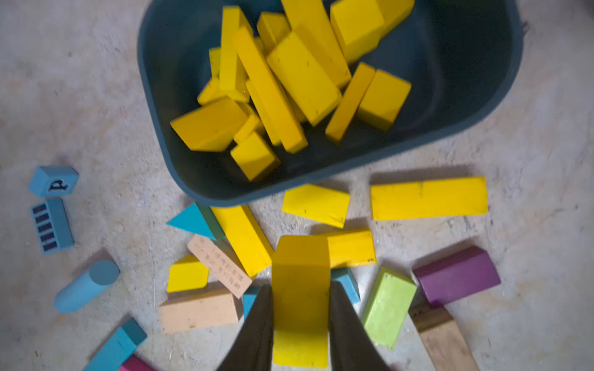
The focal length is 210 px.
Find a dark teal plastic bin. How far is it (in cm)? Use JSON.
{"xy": [454, 48], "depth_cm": 16.4}
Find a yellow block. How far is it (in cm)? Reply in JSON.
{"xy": [448, 197], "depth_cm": 17.5}
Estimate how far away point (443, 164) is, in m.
0.189
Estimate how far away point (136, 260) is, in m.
0.245
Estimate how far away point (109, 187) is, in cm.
24.8
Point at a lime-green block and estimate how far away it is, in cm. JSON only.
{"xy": [394, 289], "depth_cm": 18.4}
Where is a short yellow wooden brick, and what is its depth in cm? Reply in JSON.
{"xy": [388, 89], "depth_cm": 16.4}
